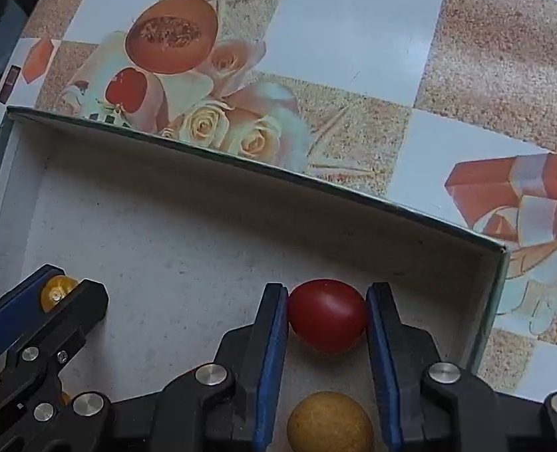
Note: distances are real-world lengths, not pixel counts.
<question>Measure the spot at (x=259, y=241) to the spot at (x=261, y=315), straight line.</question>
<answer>around 4.3 centimeters</answer>
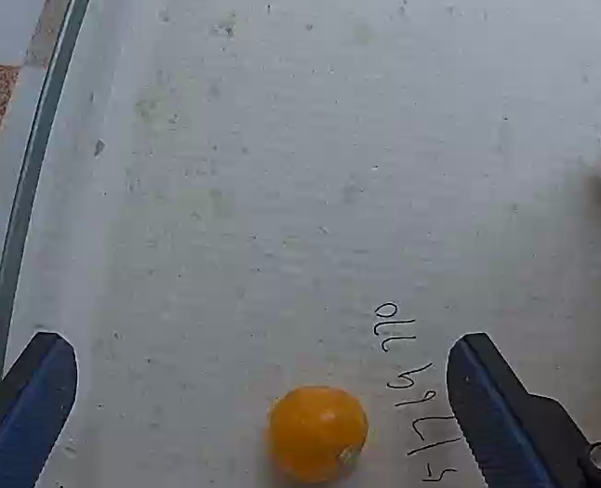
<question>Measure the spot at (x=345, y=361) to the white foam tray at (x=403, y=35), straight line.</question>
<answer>around 8.9 centimeters</answer>
